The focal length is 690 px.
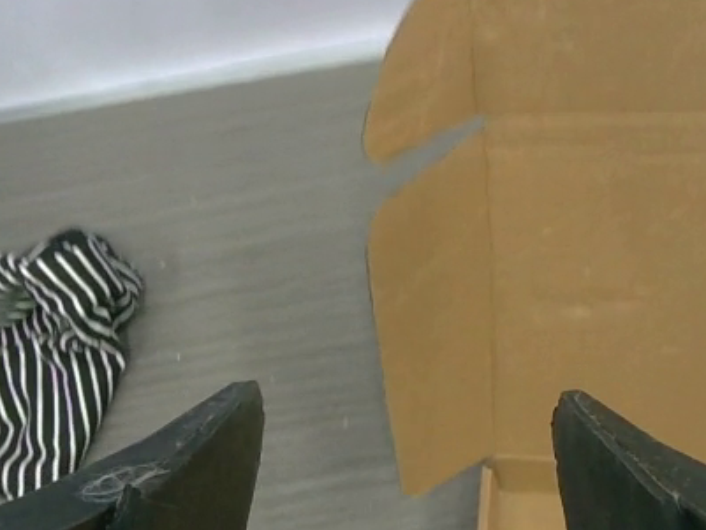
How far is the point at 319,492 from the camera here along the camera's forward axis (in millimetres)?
403

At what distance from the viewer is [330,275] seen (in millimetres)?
469

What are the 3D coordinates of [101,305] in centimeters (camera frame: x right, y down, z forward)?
(-14.9, 2.5, 42.5)

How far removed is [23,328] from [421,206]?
312 millimetres

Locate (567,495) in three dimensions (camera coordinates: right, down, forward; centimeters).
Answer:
(4.2, 4.5, 12.9)

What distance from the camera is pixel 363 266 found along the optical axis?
18.45 inches

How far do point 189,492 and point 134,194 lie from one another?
1.476 ft

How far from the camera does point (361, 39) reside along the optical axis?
559mm

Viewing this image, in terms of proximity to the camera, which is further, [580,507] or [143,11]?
[143,11]

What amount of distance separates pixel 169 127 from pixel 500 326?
34.6cm

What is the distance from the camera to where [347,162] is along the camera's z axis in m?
0.51

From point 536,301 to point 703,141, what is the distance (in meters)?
0.09

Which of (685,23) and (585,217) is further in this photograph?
(585,217)

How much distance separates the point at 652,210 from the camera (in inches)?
10.03

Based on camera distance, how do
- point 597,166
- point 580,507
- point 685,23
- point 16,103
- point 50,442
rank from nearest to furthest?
1. point 580,507
2. point 685,23
3. point 597,166
4. point 50,442
5. point 16,103

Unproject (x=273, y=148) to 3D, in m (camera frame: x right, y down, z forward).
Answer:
(-0.057, -0.085, 0.525)

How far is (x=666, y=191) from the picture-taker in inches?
9.83

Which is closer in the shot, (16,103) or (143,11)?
(143,11)

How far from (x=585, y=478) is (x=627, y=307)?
0.598ft

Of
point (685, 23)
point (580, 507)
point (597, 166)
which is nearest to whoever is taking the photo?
point (580, 507)

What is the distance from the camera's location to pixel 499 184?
264mm

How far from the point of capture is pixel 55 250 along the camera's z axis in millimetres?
414

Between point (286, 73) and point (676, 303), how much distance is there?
37.7cm
